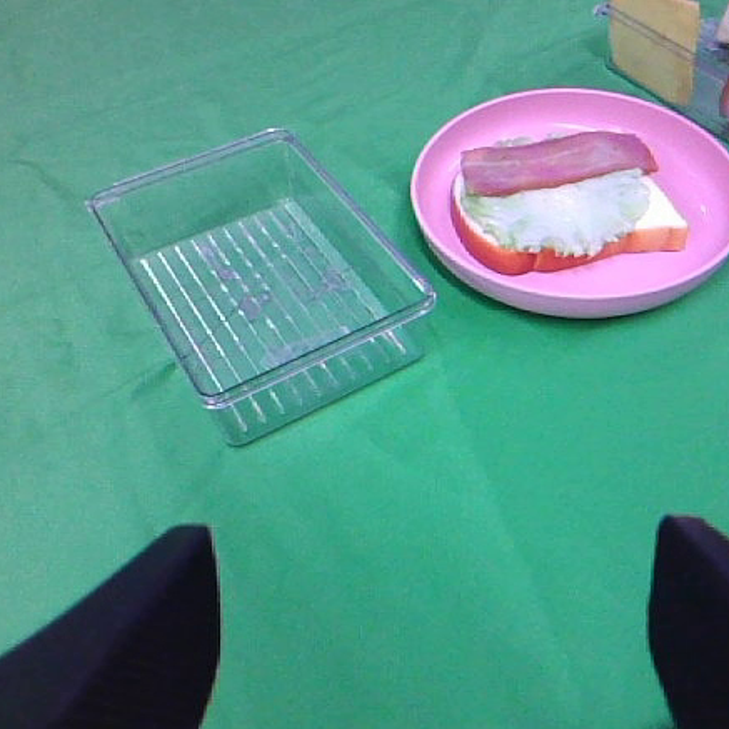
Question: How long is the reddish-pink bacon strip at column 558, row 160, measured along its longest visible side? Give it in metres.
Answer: 0.125 metres

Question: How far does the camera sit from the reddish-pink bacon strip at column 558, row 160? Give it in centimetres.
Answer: 53.5 centimetres

